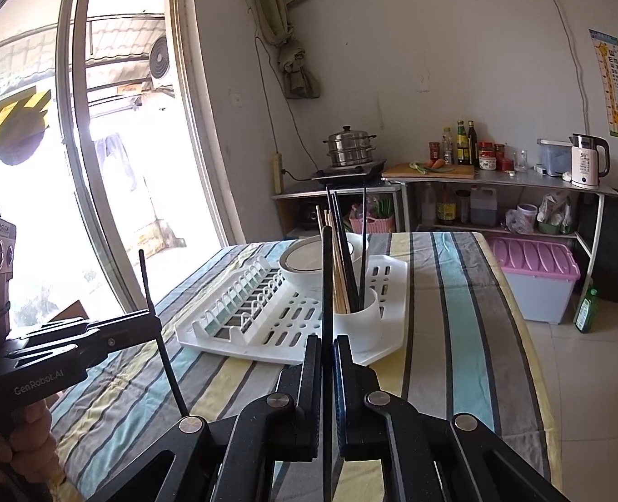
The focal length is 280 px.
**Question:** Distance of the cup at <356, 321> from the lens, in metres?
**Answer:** 0.31 metres.

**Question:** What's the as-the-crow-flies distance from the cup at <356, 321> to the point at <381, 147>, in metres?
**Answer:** 1.55 metres.

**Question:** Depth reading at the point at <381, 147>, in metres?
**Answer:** 1.62 metres.

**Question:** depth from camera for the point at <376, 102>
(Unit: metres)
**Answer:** 1.52 metres.

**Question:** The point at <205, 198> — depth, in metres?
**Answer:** 1.41 metres.

